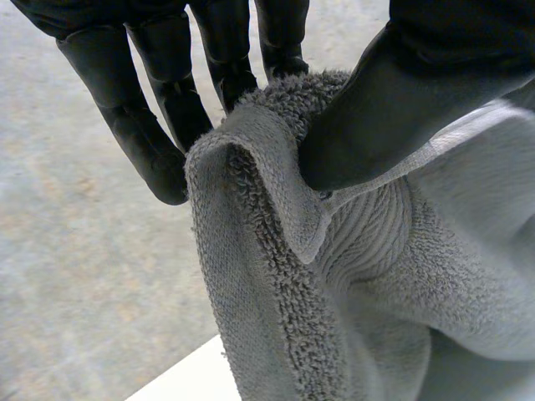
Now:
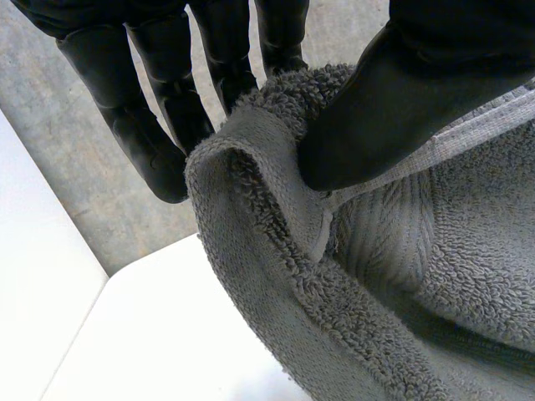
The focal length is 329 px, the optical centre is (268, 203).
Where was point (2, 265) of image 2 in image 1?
out of view
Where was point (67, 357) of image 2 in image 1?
out of view
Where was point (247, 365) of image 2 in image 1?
out of view
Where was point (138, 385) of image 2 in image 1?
out of view
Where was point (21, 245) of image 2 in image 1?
out of view
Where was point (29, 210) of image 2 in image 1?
out of view
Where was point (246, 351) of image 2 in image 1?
out of view
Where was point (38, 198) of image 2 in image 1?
out of view
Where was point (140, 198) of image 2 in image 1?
[78, 364]
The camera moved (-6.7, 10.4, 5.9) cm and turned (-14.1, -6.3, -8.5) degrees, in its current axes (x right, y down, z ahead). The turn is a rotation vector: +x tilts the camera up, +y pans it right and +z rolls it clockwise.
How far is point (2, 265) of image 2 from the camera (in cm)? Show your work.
Match in image 1: out of view, so can't triangulate
Estimated depth: about 42.9 cm
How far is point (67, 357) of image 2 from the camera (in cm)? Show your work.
Match in image 1: out of view, so can't triangulate
Estimated depth: about 45.5 cm
